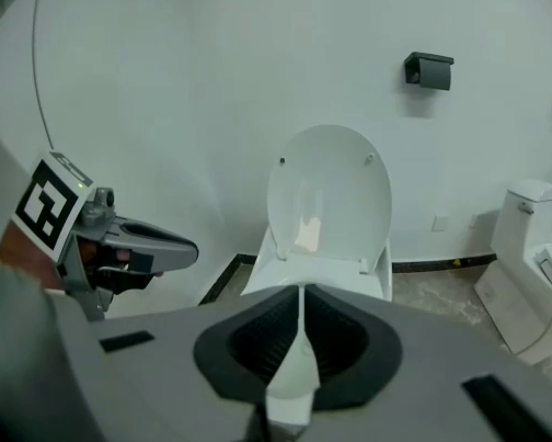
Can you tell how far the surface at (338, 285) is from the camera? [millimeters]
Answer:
404 mm
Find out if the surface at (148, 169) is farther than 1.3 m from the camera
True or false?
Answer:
False
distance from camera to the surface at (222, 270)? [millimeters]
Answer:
1075 mm
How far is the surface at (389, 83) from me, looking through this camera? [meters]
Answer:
0.417 m
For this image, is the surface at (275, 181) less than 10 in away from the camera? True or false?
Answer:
False
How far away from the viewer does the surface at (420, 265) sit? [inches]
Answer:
29.4 in
